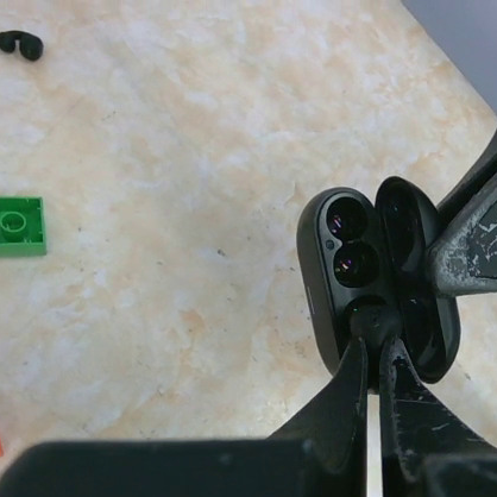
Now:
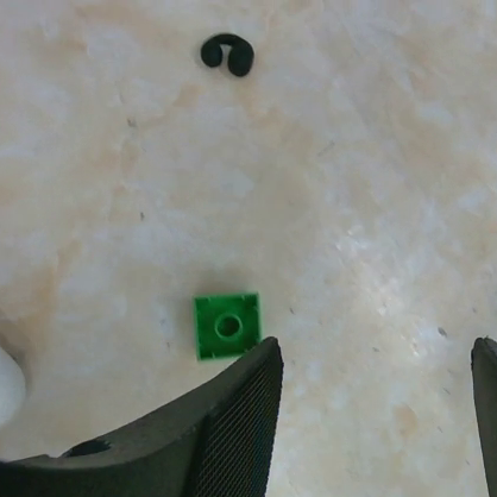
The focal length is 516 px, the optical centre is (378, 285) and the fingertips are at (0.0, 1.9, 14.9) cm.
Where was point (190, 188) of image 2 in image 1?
out of view
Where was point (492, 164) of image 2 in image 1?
[254, 136]
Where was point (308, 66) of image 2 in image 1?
[92, 60]
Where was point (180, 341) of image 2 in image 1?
out of view
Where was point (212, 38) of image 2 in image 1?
[6, 32]
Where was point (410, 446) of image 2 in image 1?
[198, 343]
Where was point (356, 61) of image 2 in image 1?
[133, 60]
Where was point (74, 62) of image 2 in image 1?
out of view
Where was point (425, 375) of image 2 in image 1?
[208, 286]
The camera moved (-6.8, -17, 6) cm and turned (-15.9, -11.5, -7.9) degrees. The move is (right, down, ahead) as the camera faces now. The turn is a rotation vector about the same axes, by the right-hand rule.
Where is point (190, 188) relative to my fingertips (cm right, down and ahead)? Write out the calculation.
Match in image 1: out of view, so can't triangulate
Depth by eye ≈ 26.8 cm
Right of the camera = (x − centre x) × depth ÷ focal length = (190 − 378) × 26.8 ÷ 516 = -9.8 cm
Down from the camera = (y − centre y) × depth ÷ focal length = (188 − 285) × 26.8 ÷ 516 = -5.0 cm
From the fingertips = (right, down, depth) − fingertips = (-9.8, -5.0, 26.8) − (0.0, 1.9, 14.9) = (-9.8, -6.9, 11.9) cm
Between the fingers? no
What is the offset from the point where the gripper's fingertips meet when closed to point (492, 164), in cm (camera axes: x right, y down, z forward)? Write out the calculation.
Match in image 1: (254, 136)
Lens distortion: small
Corrected for the turn = (254, 136) rotated by (15.9, 11.5, 7.9) degrees = (385, -42)
Shift in y = -42 − 164 = -206 px
Pixels from centre = -42 − 285 = -327 px
Depth = (focal length × move down − pixels from centre × move ahead) ÷ shift = (516 × (-17) − (-327) × 6) ÷ (-206) = (-8772 − (-1962)) ÷ (-206) = -6810 ÷ (-206) = 33.1 cm
Right of the camera = (x − centre x) × depth ÷ focal length = (492 − 378) × 33.1 ÷ 516 = 7.3 cm
Down from the camera = (y − centre y) × depth ÷ focal length = (164 − 285) × 33.1 ÷ 516 = -7.8 cm
From the fingertips = (right, down, depth) − fingertips = (7.3, -7.8, 33.1) − (0.0, 1.9, 14.9) = (7.3, -9.7, 18.2) cm
Between the fingers? no
